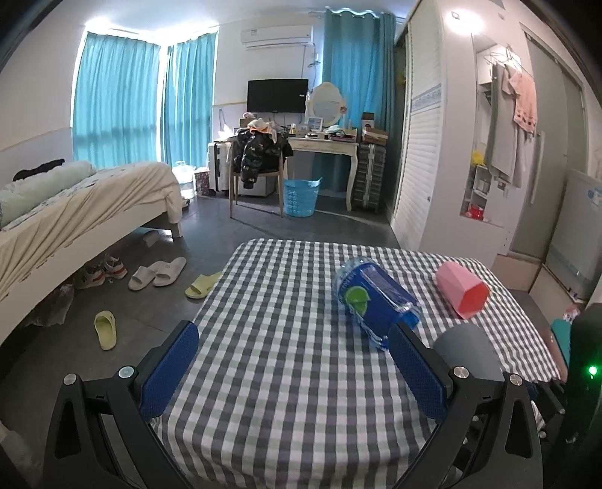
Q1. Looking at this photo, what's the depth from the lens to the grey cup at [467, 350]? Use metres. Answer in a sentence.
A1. The depth is 0.161 meters.

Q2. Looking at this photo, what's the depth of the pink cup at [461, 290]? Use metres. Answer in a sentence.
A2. The depth is 0.276 meters.

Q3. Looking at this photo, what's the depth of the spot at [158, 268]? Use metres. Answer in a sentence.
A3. The depth is 1.203 meters.

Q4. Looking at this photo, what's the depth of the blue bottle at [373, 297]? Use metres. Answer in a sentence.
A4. The depth is 0.248 meters.

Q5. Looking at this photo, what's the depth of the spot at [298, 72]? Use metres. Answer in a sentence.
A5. The depth is 2.105 meters.

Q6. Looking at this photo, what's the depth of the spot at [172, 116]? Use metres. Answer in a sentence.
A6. The depth is 2.733 meters.

